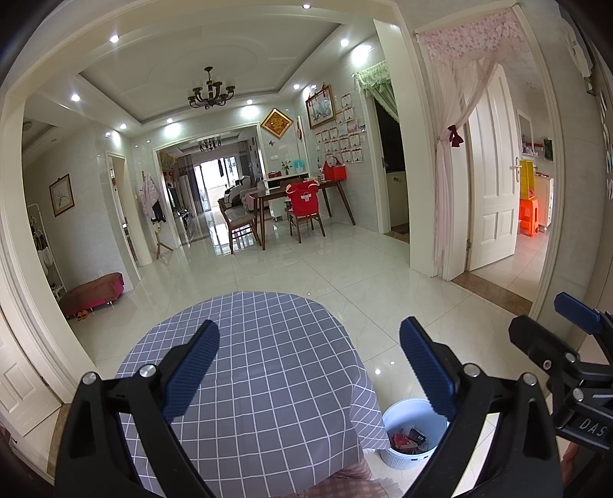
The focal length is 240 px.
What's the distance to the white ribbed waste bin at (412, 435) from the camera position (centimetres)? Looks like 68.6 centimetres.
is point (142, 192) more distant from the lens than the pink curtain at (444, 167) yes
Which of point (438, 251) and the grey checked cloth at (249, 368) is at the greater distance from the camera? Point (438, 251), it's more distant.
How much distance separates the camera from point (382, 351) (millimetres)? 1253 millimetres from the camera.
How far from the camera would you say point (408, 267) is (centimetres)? 211.7 centimetres or so.
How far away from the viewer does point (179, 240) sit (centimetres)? Maybe 428.6 centimetres.
